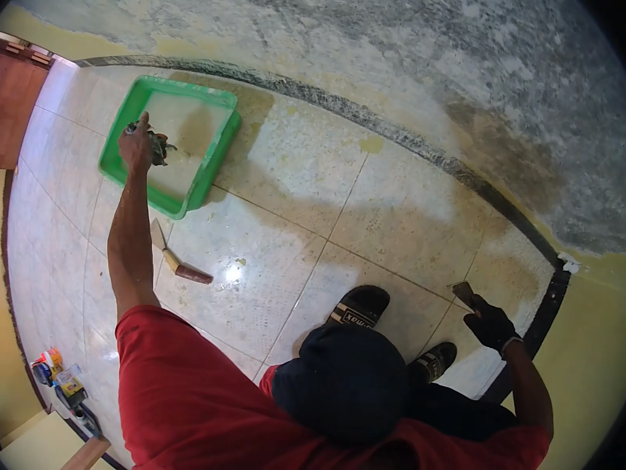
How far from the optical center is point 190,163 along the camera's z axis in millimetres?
523

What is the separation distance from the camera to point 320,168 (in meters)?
0.56

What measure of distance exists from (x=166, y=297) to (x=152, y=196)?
12.31 inches

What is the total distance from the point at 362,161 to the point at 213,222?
0.40 meters

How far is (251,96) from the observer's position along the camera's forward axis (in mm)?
551

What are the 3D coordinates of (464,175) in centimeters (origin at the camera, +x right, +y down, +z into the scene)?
(37.7, -14.5, 49.3)

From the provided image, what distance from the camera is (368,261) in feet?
1.87

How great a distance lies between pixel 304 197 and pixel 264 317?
323 mm

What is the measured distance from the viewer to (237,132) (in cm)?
55.0

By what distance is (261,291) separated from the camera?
1.938ft

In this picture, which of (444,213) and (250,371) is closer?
(444,213)

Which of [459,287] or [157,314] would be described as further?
[459,287]

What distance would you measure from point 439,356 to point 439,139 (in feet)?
1.81

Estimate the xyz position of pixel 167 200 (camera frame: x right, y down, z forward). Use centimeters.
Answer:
(-34.1, -8.3, 48.9)

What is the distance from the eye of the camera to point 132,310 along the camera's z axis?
200 mm

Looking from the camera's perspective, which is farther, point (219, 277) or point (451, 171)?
point (219, 277)

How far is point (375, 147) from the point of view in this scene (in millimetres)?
547

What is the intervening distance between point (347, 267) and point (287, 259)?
14.7cm

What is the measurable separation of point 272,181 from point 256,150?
0.302ft

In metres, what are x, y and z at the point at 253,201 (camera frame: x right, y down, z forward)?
(-0.144, -0.081, 0.569)

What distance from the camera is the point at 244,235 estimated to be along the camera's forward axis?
57.9 cm

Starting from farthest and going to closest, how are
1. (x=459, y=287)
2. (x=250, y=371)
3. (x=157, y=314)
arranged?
(x=250, y=371) > (x=459, y=287) > (x=157, y=314)

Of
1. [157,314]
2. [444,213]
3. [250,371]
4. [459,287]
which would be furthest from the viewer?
[250,371]
